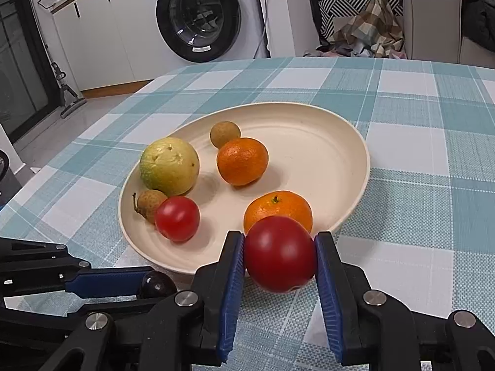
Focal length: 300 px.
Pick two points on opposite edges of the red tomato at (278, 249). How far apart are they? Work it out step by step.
Actual size ≈ 3.0 cm
Opposite edges: (273, 216), (285, 292)
Size in the image = √((285 − 273)² + (292 − 216)²) = 77 px
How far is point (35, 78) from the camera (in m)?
1.66
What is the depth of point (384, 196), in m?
0.21
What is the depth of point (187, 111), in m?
0.39
